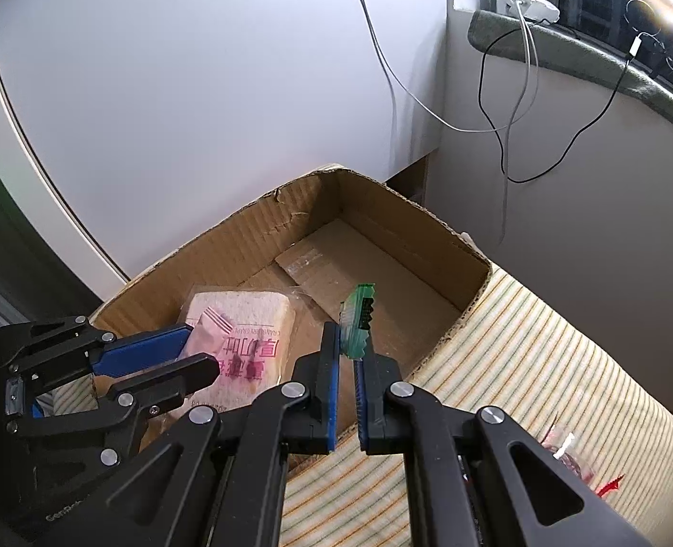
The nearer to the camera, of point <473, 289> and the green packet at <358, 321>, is the green packet at <358, 321>.
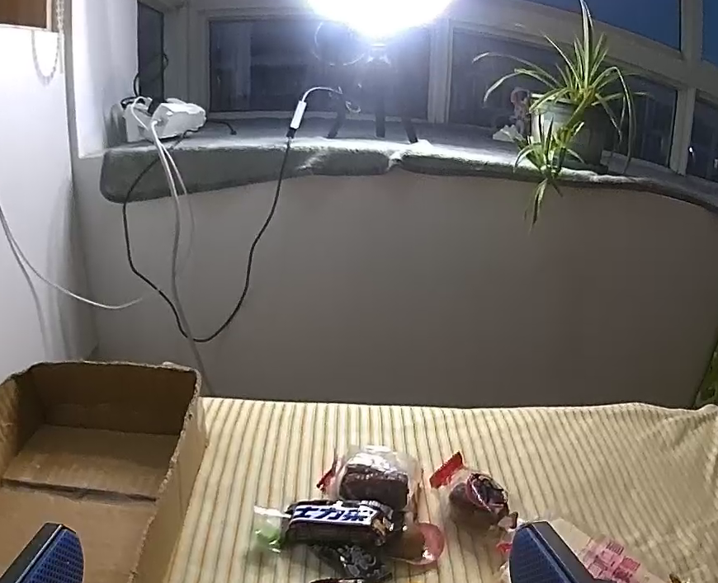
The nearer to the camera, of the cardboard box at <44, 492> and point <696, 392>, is the cardboard box at <44, 492>.
